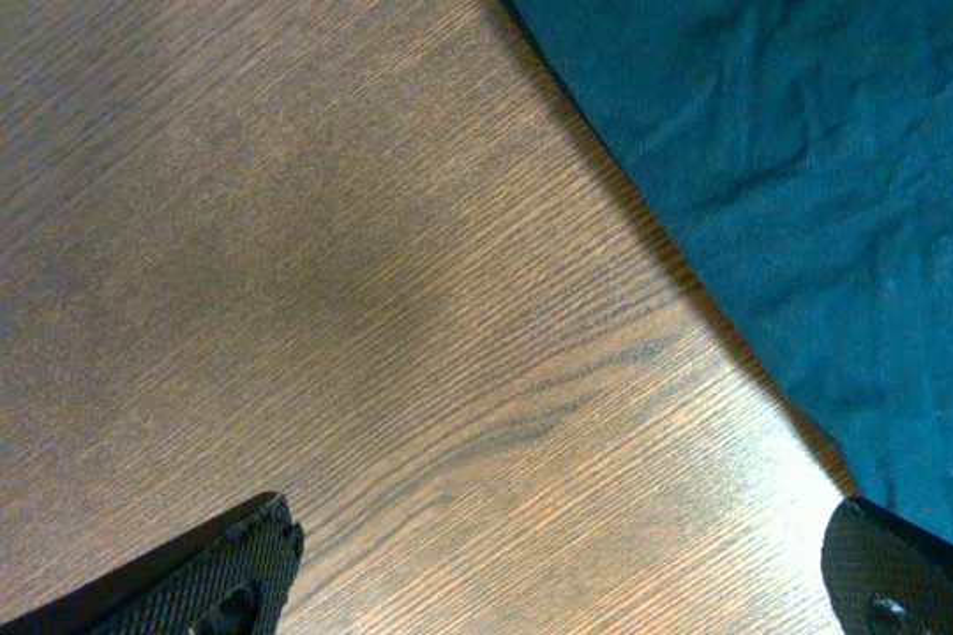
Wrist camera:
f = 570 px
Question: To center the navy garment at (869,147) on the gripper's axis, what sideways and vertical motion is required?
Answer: 0.100m right, 0.044m up

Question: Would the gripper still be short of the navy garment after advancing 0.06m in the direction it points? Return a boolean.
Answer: True

